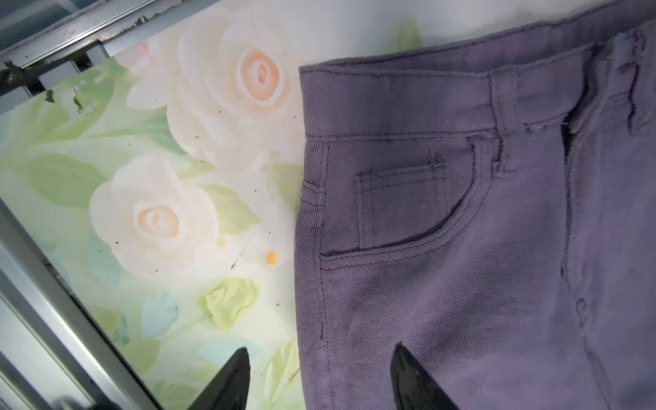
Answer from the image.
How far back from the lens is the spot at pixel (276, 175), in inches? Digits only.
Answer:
5.6
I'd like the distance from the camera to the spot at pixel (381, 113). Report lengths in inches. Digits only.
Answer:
5.5
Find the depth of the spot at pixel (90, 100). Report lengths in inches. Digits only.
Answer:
4.8
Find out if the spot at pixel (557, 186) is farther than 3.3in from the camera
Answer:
Yep.
